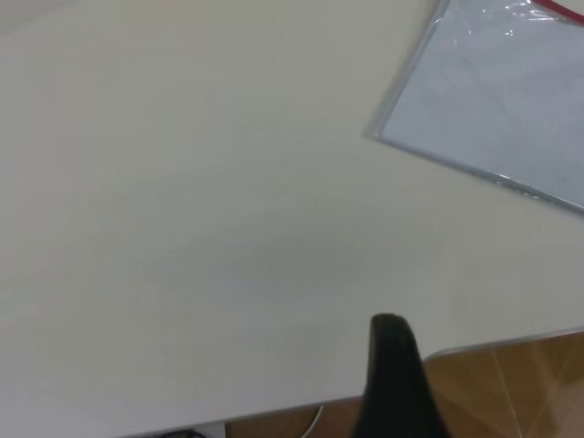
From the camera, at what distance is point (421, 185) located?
1.723 ft

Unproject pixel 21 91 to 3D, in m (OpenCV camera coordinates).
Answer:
(-0.287, -0.139, 0.585)

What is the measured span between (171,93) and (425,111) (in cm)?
25.9

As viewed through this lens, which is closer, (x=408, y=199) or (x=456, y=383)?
(x=408, y=199)

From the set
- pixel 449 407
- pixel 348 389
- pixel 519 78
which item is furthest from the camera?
pixel 449 407

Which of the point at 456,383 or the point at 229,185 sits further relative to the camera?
the point at 456,383

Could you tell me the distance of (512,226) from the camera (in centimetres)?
50.4

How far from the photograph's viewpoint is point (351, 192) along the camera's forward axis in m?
0.524

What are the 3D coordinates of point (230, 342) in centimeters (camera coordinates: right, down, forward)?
(-5.7, 9.8, 47.0)

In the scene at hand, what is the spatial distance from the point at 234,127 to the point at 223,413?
0.893 feet

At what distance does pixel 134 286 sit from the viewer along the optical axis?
494 millimetres

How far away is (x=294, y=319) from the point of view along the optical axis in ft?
1.562

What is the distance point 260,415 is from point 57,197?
27.9cm

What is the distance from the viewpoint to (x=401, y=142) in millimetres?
543

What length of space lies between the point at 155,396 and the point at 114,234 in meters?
0.153

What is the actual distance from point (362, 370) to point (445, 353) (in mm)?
74

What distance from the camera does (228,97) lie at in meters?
0.573

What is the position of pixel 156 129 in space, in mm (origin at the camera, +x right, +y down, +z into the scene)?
(-142, -97, 560)

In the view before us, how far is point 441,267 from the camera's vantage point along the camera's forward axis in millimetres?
490

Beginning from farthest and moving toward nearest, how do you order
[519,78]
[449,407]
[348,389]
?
[449,407] → [519,78] → [348,389]

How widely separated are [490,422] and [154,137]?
3.172 ft

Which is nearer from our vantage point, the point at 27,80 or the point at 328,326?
the point at 328,326

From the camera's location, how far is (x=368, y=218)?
0.513m
